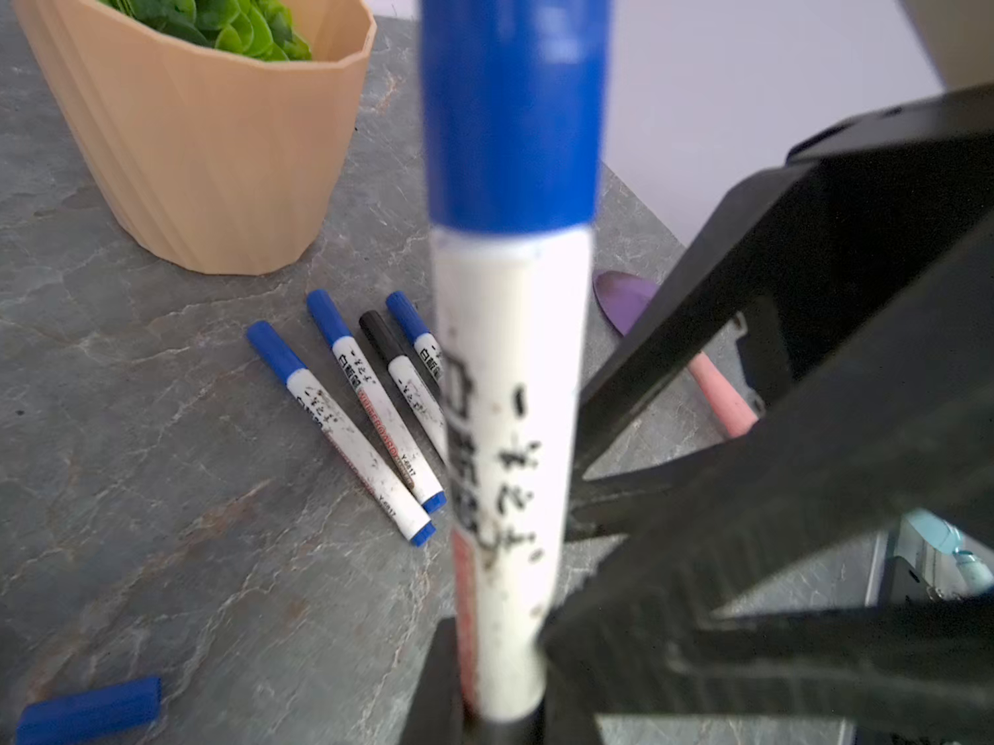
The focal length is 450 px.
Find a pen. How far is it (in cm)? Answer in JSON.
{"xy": [412, 522], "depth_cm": 21.3}
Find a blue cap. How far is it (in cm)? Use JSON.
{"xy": [59, 723], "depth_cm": 13.7}
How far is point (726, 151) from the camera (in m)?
0.499
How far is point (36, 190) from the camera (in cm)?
23.3
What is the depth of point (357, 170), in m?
0.349
